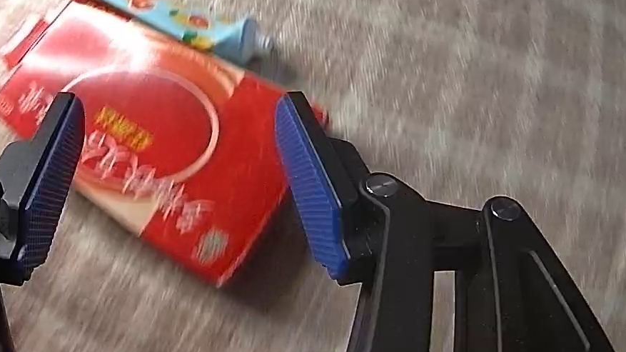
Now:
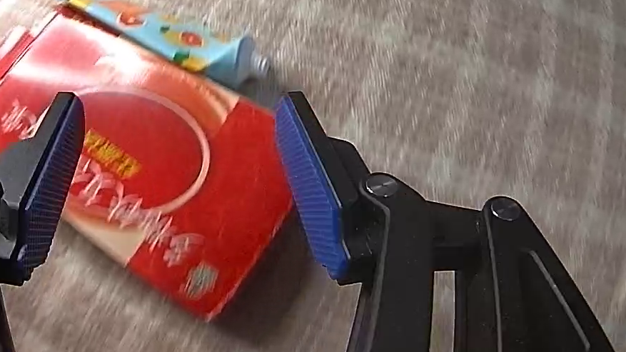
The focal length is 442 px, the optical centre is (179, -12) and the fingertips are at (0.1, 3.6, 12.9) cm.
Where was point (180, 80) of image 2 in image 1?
[189, 58]
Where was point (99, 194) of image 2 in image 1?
[114, 166]
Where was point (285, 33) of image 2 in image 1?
[287, 16]
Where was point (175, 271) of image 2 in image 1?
[188, 237]
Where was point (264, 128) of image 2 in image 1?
[268, 103]
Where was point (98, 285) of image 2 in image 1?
[113, 258]
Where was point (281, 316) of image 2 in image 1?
[289, 282]
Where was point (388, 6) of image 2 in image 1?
out of view
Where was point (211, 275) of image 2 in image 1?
[222, 240]
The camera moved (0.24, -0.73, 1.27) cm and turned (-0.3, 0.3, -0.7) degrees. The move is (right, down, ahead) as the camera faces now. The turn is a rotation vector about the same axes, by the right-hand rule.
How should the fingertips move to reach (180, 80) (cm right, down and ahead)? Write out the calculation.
In image 1: (189, 58)
Lens distortion: small
Without the rotation = (189, 58) rotated by (0.3, -0.3, 0.7) degrees = (186, 56)
Disparity in y = 56 - 80 = -24 px
Pixels from centre = 56 - (-12) = 68 px
Depth = (focal length * move down - pixels from centre * move ahead) / disparity = (442 * (-0.73) - 68 * 1.27) / (-24) = (-322.66 - 86.36) / (-24) = -409.02 / (-24) = 17.0 cm
Right of the camera = (x - centre x) * depth / focal length = (180 - 179) * 17.0 / 442 = 0.0 cm
Down from the camera = (y - centre y) * depth / focal length = (80 - (-12)) * 17.0 / 442 = 3.5 cm
From the fingertips = (right, down, depth) - fingertips = (0.0, 3.5, 17.0) - (0.1, 3.6, 12.9) = (-0.1, -0.1, 4.1) cm
Between the fingers? no
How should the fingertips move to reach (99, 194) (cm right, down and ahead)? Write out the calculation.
In image 1: (114, 166)
Lens distortion: too large to triangulate
Estimated depth: about 14.5 cm
Right of the camera: about -2.9 cm
Down from the camera: about 7.4 cm
From the fingertips = (right, down, depth) - fingertips = (-2.9, 7.4, 14.5) - (0.1, 3.6, 12.9) = (-3.0, 3.8, 1.6) cm
Between the fingers? no
